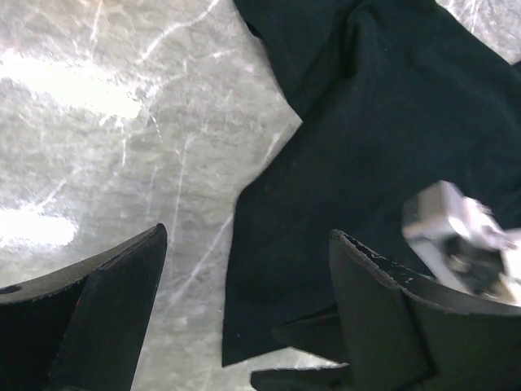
the black cloth @ (408, 105) L-R distance from jaws: 17.2 cm right
remaining stroke from the fingertips to the black cloth @ (408, 105): 23.1 cm
